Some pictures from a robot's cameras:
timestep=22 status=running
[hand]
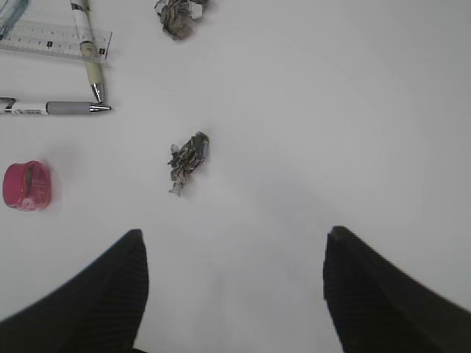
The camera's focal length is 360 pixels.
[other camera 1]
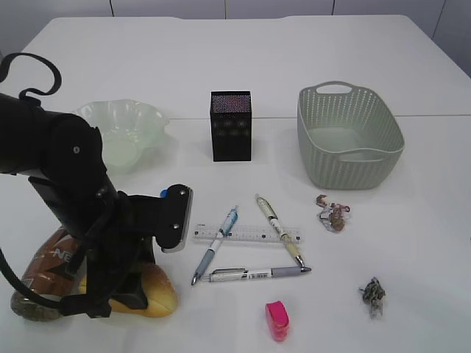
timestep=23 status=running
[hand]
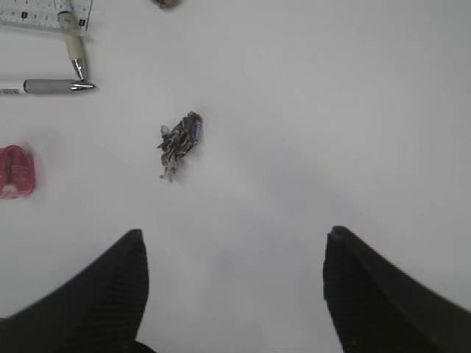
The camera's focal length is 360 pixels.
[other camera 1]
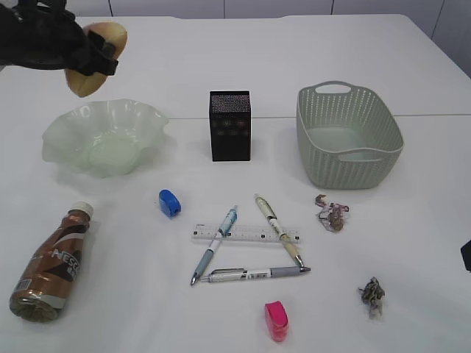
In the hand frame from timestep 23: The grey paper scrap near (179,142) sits 27.0 cm from the camera.
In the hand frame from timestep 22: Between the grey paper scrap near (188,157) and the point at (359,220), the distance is 14.5 cm.
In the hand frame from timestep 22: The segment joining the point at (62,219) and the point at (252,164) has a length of 17.2 cm.
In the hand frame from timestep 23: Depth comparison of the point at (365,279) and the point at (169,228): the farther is the point at (169,228).
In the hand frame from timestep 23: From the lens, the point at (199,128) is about 28.1 cm away.
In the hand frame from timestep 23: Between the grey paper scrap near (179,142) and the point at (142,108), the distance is 4.8 cm.
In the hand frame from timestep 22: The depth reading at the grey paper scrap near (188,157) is 29.3 cm.
